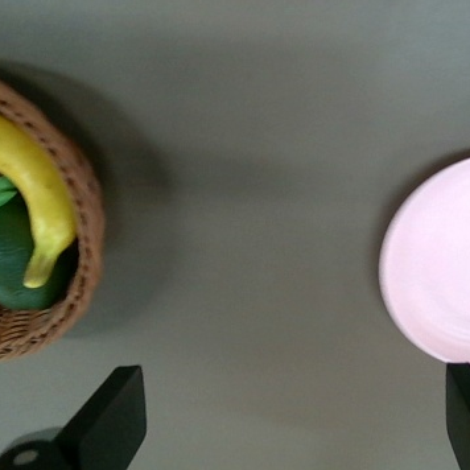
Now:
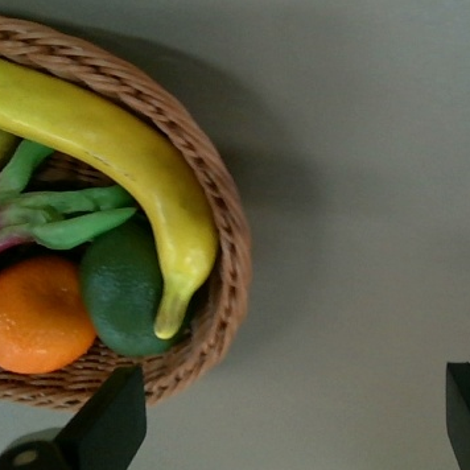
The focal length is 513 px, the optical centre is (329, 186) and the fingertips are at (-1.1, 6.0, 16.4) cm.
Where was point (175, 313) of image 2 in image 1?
[41, 268]
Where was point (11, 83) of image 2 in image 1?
out of view
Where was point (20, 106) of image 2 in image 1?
out of view
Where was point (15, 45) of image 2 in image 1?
out of view
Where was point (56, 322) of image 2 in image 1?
out of view
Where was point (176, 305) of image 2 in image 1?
[42, 262]
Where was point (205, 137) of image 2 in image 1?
[56, 133]
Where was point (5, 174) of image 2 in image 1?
out of view
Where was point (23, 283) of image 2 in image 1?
out of view
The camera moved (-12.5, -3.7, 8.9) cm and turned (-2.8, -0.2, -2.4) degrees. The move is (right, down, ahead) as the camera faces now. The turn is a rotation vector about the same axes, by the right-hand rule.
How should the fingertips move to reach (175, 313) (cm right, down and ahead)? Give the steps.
In image 1: (41, 268)
Lens distortion: small
Without the rotation = (41, 268) rotated by (2.8, 0.2, 2.4) degrees = (42, 230)
Parallax in x = 42 - 175 = -133 px
Pixels from centre = 42 - 329 = -287 px
Depth = (focal length × move right - pixels from centre × move ahead) / parallax = (513 × (-12.5) - (-287) × 8.9) / (-133) = (-6412.5 - (-2554.3)) / (-133) = -3858.2 / (-133) = 29.0 cm
Right of the camera = (x - centre x) × depth / focal length = (175 - 329) × 29.0 / 513 = -8.7 cm
Down from the camera = (y - centre y) × depth / focal length = (313 - 186) × 29.0 / 513 = 7.2 cm
Offset = (right, down, depth) - fingertips = (-8.7, 7.2, 29.0) - (-1.1, 6.0, 16.4) = (-7.6, 1.2, 12.6) cm
Between the fingers? no
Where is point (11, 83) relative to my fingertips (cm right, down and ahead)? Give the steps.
In image 1: out of view, so can't triangulate
Depth by eye ≈ 26.7 cm
Right of the camera ≈ -16.8 cm
Down from the camera ≈ -5.4 cm
Offset = (right, down, depth) - fingertips = (-16.8, -5.4, 26.7) - (-1.1, 6.0, 16.4) = (-15.7, -11.4, 10.3) cm
Between the fingers? no
